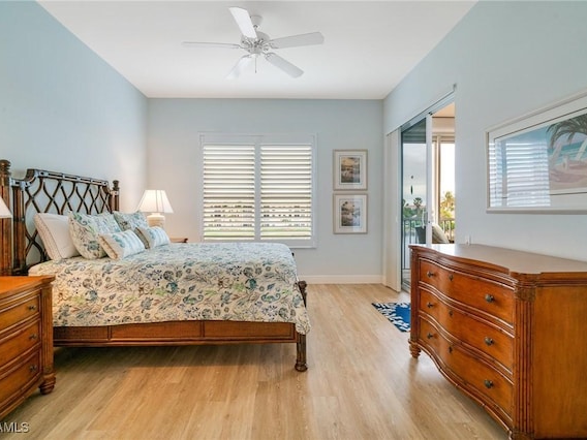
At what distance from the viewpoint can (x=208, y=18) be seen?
112 inches

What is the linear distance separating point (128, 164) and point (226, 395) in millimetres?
3432

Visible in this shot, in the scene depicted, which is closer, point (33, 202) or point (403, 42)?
point (33, 202)

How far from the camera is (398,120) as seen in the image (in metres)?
4.48

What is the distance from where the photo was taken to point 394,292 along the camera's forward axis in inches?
179

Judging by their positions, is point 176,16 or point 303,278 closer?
point 176,16

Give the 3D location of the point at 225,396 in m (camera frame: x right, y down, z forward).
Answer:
(-0.44, 1.13, 2.05)

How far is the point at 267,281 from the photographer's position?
2.39 m

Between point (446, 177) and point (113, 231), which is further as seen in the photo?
point (446, 177)

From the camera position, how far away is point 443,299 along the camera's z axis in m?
2.11

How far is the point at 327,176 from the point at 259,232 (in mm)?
1383

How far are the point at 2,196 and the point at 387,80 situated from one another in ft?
13.9

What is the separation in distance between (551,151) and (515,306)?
108cm

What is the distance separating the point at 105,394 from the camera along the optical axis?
2065 mm

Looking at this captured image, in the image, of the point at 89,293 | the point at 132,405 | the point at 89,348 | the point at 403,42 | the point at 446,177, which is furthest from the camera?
the point at 446,177

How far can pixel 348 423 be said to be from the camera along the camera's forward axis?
5.88 feet

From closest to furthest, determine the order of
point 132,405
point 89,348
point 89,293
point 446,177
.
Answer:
1. point 132,405
2. point 89,293
3. point 89,348
4. point 446,177

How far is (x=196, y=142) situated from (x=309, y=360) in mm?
3711

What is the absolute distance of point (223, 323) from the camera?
2.39 meters

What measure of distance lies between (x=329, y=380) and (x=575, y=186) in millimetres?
1898

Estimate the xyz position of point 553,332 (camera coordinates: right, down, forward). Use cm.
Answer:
(116, 50, 146)

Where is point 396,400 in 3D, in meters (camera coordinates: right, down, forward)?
(0.64, 1.13, 2.02)

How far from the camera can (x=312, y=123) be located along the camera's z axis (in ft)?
16.5
